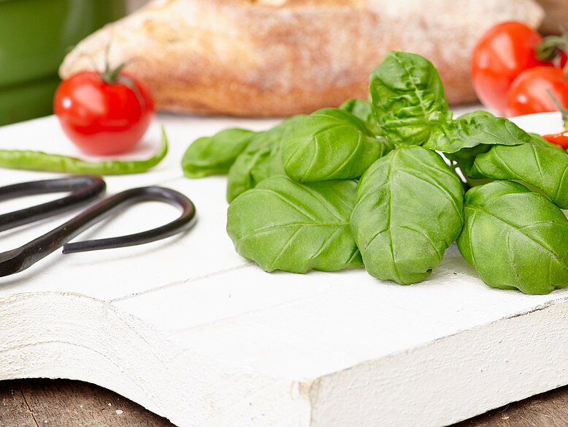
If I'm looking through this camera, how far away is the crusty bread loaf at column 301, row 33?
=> 71.5 centimeters.
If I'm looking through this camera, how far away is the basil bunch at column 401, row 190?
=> 50.6 centimeters.
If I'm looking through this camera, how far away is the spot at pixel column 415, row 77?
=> 54.2 centimeters.
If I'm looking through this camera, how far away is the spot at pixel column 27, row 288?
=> 53.0 centimeters.
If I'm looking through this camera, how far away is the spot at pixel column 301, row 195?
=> 53.2 centimeters.
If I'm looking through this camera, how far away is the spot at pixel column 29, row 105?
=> 76.2 centimeters.
